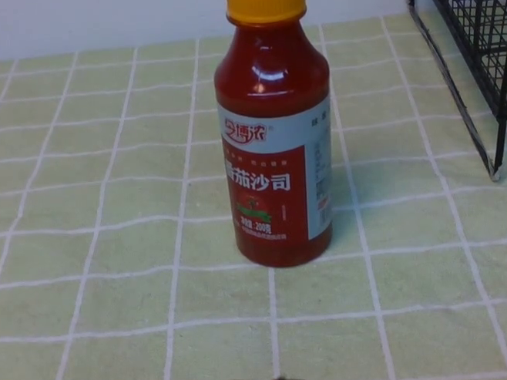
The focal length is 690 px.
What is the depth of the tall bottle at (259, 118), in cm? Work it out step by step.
Actual span ≈ 4.9 cm
Edge pixels: (219, 121), (332, 115)
Apparent span = √((332 - 219)² + (121 - 115)²) = 113 px
Depth = focal length × actual span / apparent span = 690 × 4.9 / 113 = 29.9 cm
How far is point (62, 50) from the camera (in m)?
0.566
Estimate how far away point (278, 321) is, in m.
0.322
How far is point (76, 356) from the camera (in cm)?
31.8
